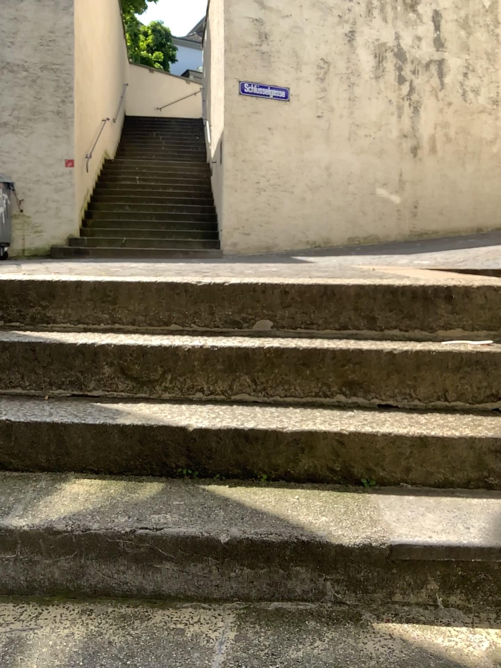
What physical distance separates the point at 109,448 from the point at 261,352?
53 cm

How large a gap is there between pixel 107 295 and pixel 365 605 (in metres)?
1.33

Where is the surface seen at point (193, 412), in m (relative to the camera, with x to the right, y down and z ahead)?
(-0.17, 0.23, 1.59)

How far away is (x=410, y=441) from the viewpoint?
1.45 meters

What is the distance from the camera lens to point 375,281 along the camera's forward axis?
6.31ft

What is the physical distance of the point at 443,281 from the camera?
1.90 m

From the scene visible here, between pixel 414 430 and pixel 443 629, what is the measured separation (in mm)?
475

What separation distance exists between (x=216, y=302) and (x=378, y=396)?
652 millimetres

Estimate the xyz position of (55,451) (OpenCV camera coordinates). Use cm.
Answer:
(-53, 32, 152)

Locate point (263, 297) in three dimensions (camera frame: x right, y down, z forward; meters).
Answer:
(0.04, -0.12, 1.96)

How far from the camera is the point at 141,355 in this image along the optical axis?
176 cm

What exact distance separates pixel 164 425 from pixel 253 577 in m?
0.46

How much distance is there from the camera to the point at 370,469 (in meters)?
1.46

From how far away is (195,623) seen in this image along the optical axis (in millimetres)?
1141

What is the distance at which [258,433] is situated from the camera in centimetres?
147

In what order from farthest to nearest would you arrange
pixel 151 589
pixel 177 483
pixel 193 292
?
pixel 193 292, pixel 177 483, pixel 151 589

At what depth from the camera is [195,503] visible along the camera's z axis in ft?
4.37

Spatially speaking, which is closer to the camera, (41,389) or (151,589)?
(151,589)

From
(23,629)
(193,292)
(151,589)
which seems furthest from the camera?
(193,292)

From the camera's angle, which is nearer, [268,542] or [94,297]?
[268,542]

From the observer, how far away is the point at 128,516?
1266 mm

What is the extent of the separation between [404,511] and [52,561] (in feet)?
2.63

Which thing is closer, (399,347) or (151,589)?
(151,589)
